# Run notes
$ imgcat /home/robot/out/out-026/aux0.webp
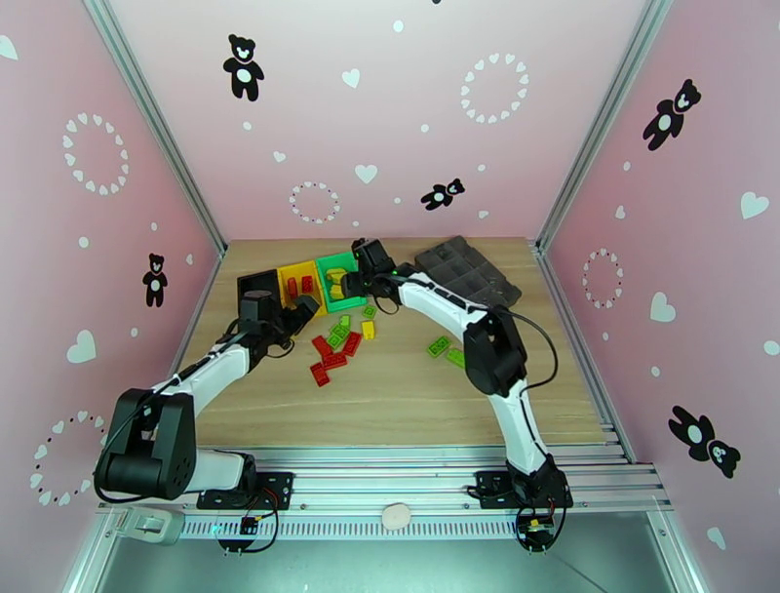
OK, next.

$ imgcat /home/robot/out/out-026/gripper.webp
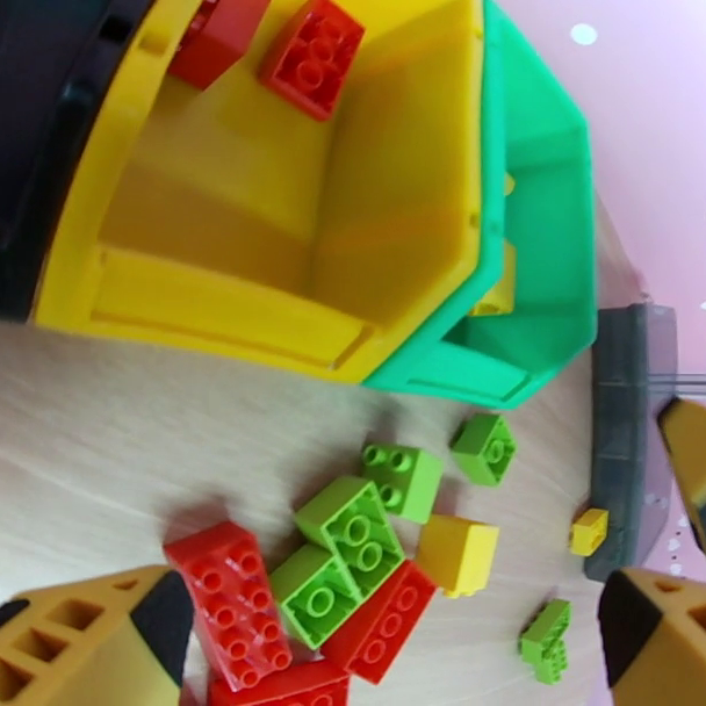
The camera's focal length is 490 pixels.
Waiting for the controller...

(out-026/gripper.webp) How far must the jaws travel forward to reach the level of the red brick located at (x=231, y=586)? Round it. About 0.04 m.
